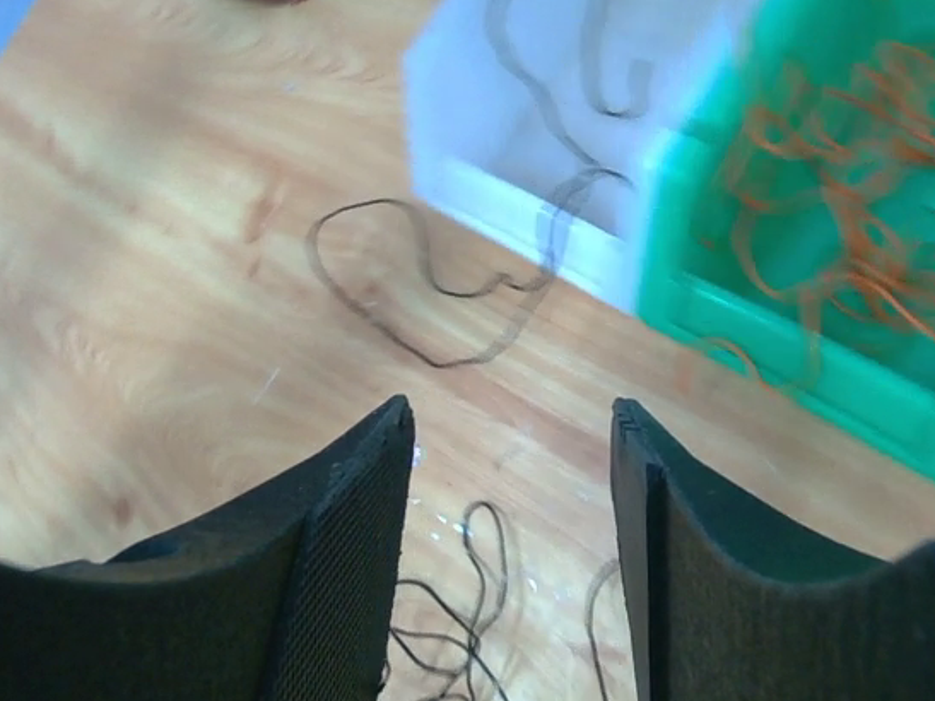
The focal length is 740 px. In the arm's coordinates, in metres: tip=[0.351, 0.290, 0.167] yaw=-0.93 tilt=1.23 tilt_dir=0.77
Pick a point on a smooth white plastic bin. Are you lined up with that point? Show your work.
Smooth white plastic bin: at (477, 139)
Where the gripper would land if lowered vertically: (663, 491)
Gap right in the picture ≈ -0.069 m
Gap up in the picture ≈ 0.153 m
Picture right, in the arm's axes = (cos(yaw), sin(yaw)) = (cos(-0.93), sin(-0.93)) = (0.598, -0.802)
Picture up, in the arm's axes = (-sin(yaw), cos(yaw)) = (0.802, 0.598)
Move = gap right · picture right + gap up · picture up = -0.069 · (0.598, -0.802) + 0.153 · (0.802, 0.598) = (0.081, 0.147) m
Goal = tip + move = (0.351, 0.290) + (0.081, 0.147) = (0.432, 0.437) m
Length of the move = √(0.081² + 0.147²) = 0.168 m
Lined up (within 0.02 m)? 0.168 ≥ 0.02, so no
